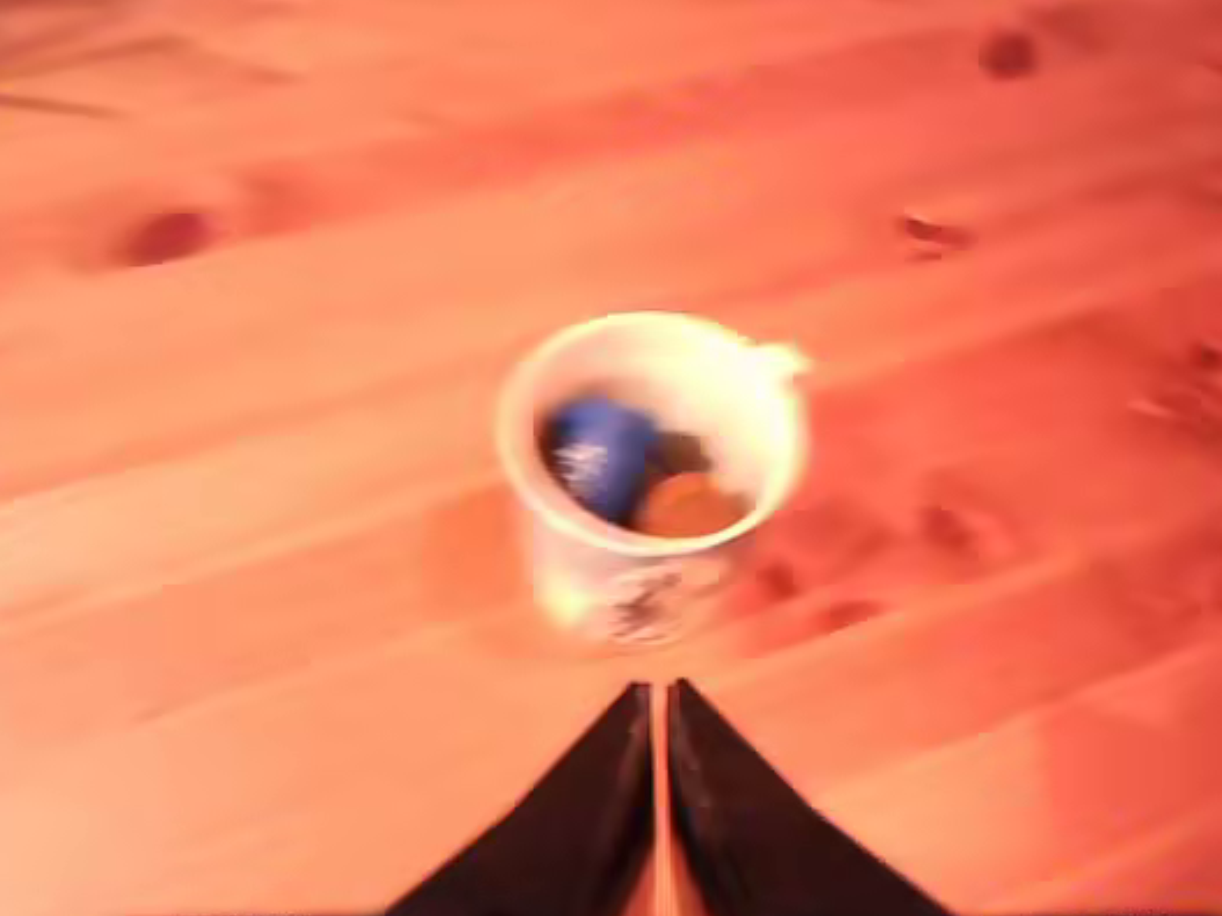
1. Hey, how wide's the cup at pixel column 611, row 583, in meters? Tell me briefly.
Roughly 0.080 m.
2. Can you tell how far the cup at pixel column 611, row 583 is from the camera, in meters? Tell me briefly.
Approximately 0.298 m.
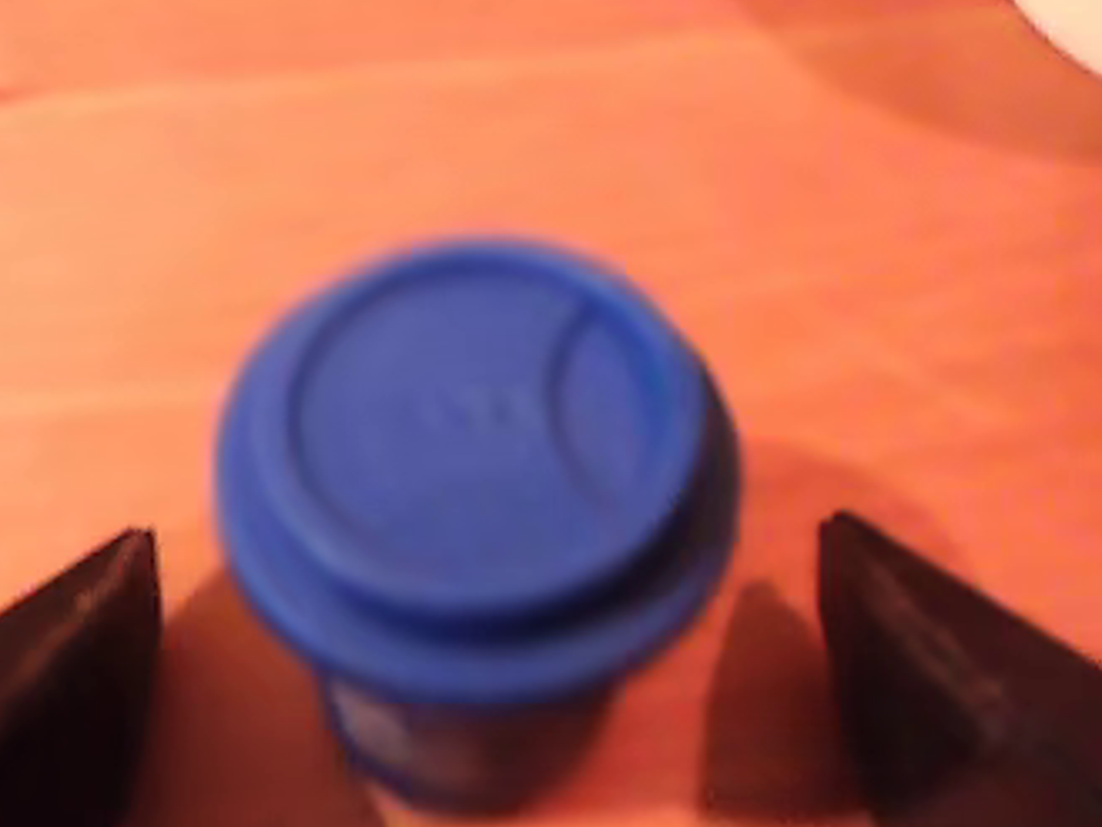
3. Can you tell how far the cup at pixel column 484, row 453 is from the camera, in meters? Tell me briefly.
Approximately 0.102 m.
